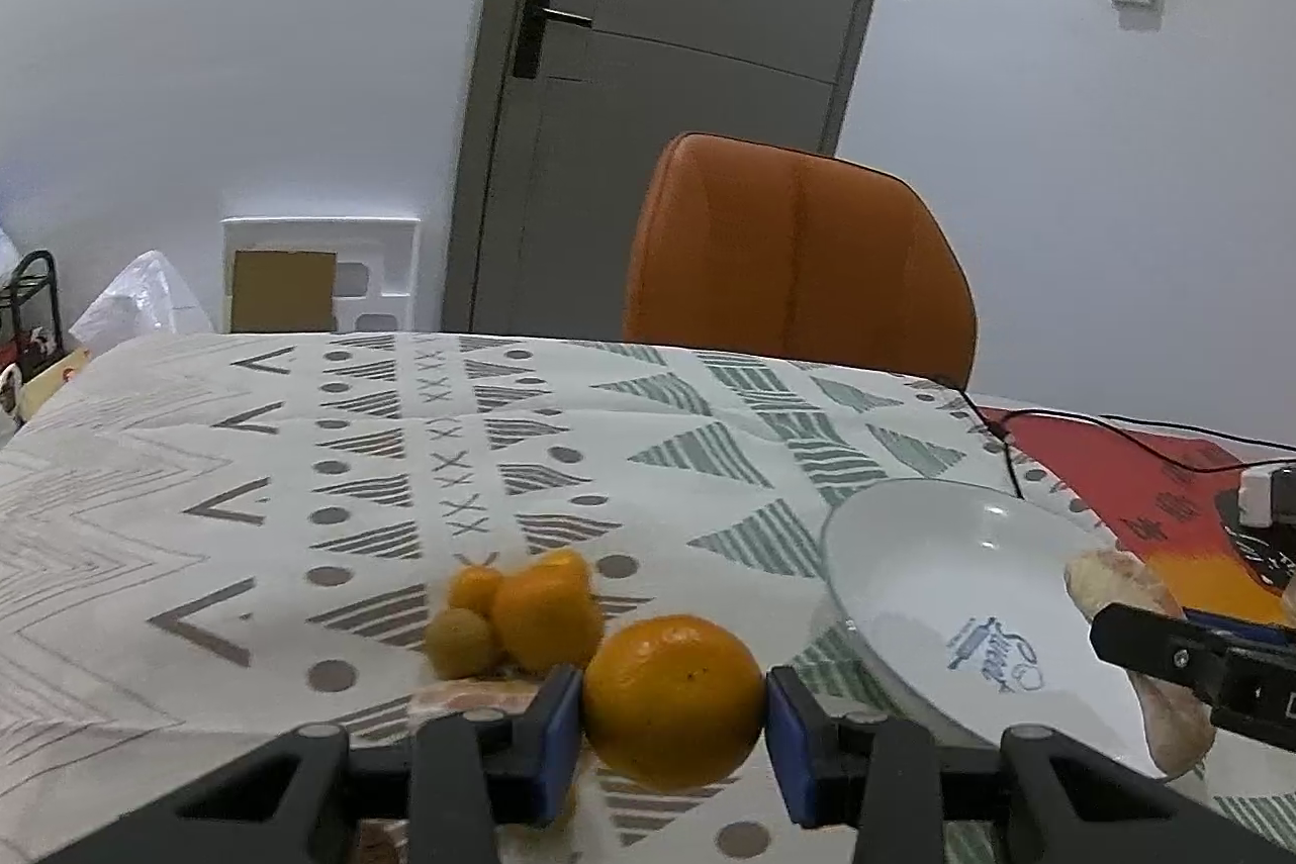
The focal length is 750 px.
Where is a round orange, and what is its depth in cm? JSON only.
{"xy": [673, 702], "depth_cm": 13.5}
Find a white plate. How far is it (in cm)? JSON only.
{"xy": [949, 599], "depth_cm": 35.6}
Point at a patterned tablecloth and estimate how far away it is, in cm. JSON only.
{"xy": [181, 539], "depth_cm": 27.9}
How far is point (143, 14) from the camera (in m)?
1.040
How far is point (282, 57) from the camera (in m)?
1.229
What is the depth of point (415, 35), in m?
1.306
